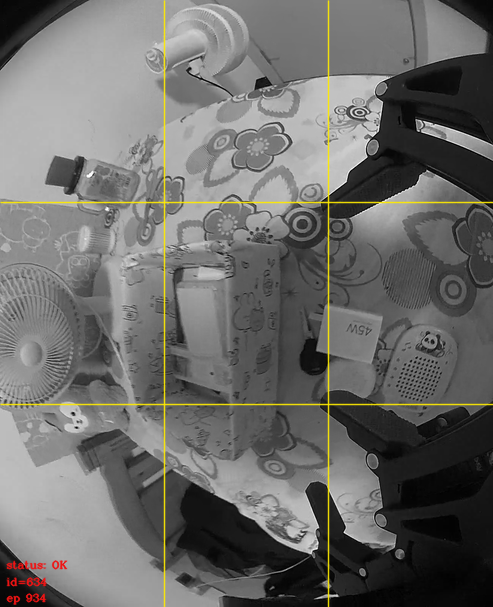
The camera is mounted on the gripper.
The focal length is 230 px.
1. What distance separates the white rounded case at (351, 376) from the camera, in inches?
Around 8.1 inches
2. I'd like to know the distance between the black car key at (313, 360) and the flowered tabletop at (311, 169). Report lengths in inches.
Around 8.4 inches
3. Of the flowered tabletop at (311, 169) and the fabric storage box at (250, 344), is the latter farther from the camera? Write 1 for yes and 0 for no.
0
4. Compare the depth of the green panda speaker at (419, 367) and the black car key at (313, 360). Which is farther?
The black car key
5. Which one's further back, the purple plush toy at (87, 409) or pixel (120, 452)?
Pixel (120, 452)
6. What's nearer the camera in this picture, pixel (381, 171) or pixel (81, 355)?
Pixel (381, 171)
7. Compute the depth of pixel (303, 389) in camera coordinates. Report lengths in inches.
Around 9.8 inches
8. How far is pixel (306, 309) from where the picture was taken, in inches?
Around 9.6 inches
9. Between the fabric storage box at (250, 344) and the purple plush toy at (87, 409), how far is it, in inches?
Around 17.0 inches
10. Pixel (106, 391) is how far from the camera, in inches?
Around 16.6 inches
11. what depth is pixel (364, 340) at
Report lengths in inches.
Around 7.5 inches
